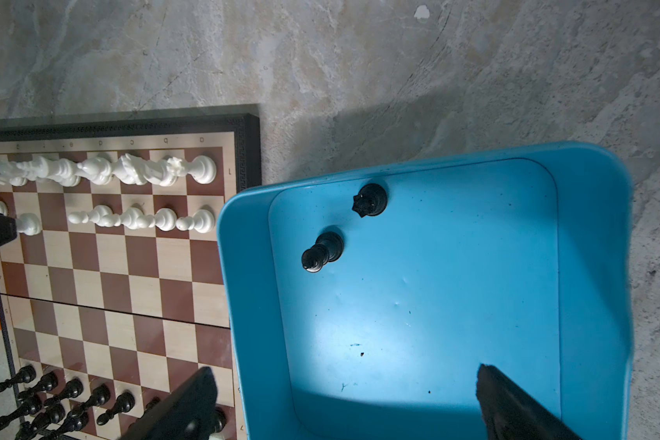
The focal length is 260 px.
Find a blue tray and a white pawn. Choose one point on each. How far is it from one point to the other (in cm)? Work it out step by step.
Blue tray: pixel (483, 274), depth ≈ 16.5 cm
White pawn: pixel (200, 221), depth ≈ 18.3 cm
Gap in the image plane ≈ 18.9 cm
Depth gap = 18.3 − 16.5 = 1.8 cm
Total distance = √(gap in the image plane² + depth gap²) = √(18.9² + 1.8²) = 19.0 cm
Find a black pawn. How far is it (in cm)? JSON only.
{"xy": [31, 376], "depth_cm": 26.0}
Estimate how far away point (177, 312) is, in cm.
21.0
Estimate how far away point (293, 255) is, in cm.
19.3
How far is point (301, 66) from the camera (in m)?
0.176
